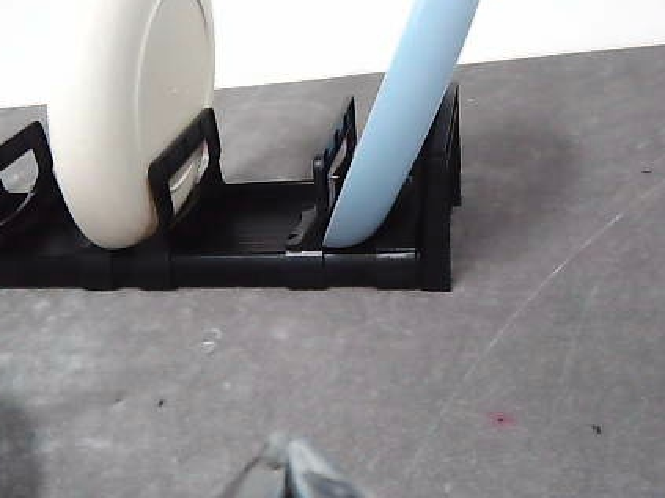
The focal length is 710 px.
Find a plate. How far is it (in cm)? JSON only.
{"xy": [414, 87], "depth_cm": 30.6}
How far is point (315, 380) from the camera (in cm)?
34.2
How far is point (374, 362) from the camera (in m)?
0.35
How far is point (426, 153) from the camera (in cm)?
36.4
